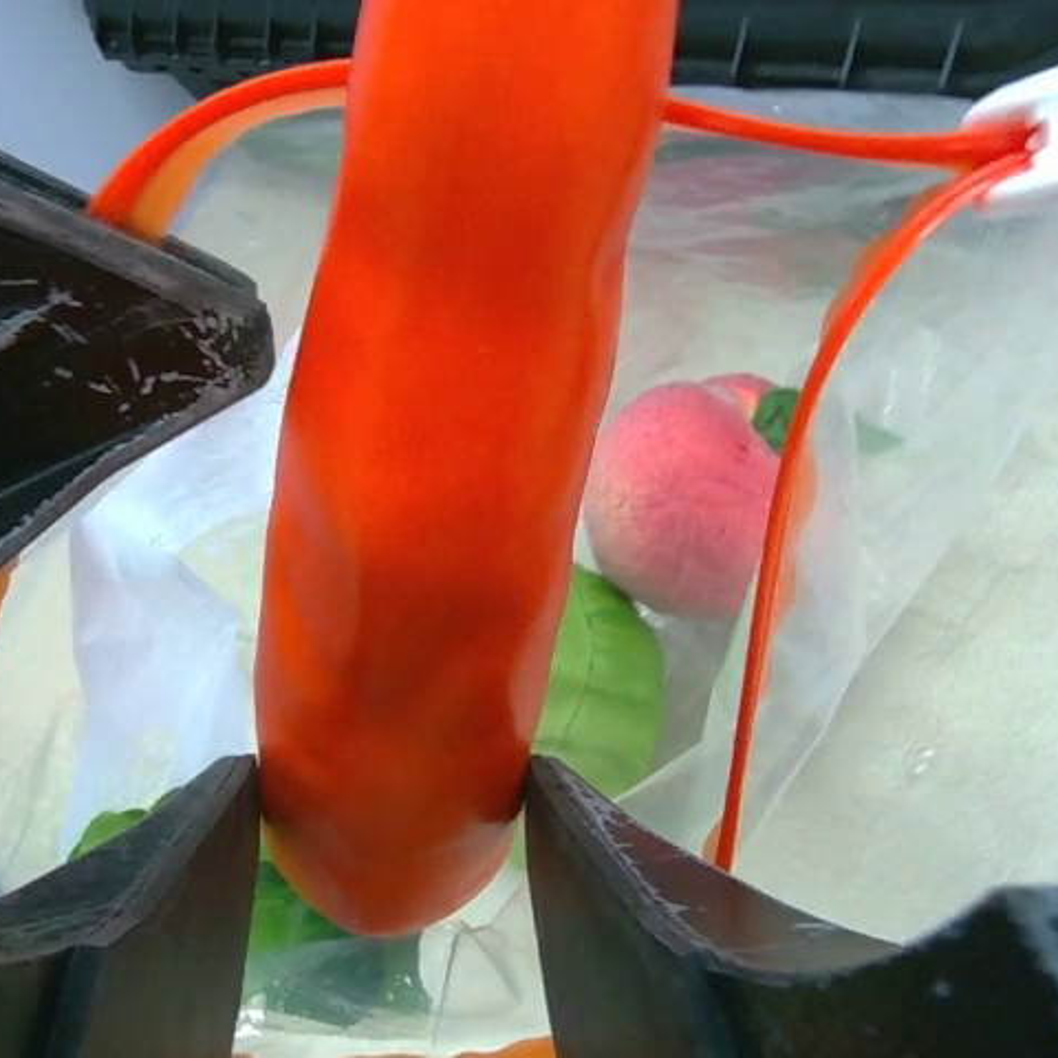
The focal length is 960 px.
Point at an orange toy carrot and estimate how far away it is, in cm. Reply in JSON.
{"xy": [457, 340], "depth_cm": 9.2}
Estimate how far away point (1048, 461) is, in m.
0.306
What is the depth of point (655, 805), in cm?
32.6
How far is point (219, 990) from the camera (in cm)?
10.8
